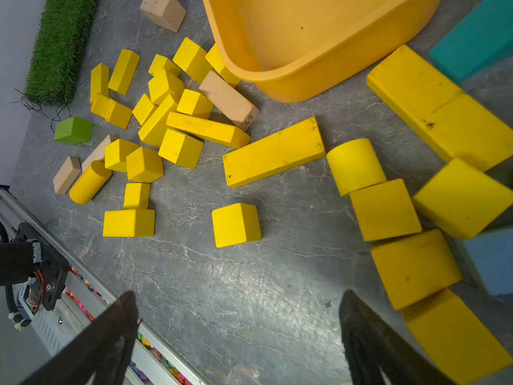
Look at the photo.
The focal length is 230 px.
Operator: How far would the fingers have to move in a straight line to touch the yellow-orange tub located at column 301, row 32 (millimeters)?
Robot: 220
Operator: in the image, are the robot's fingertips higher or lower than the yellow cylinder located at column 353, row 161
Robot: Lower
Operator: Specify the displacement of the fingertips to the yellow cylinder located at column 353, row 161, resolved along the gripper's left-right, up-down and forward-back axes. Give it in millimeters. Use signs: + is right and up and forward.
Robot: +77, +28, +78
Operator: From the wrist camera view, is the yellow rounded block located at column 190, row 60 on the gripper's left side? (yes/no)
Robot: Yes
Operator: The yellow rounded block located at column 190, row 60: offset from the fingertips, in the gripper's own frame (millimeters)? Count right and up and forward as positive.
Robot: -51, +82, +208
